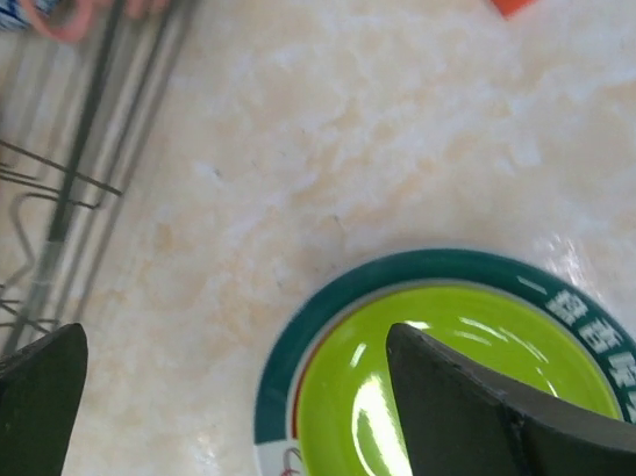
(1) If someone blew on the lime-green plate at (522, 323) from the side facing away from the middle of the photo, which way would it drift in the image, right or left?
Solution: left
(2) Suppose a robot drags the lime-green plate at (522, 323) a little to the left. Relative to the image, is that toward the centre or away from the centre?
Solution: toward the centre
